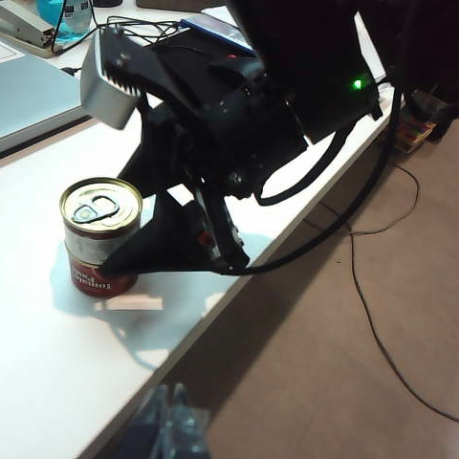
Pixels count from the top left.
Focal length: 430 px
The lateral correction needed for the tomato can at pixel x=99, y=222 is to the left.
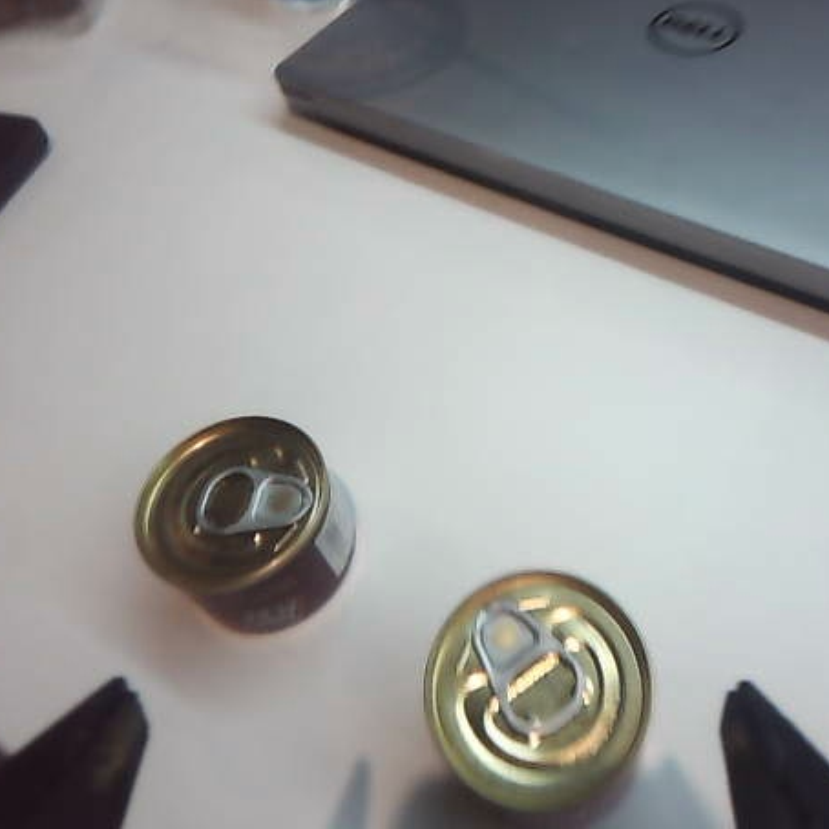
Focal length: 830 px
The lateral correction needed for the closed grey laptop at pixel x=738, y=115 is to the right.
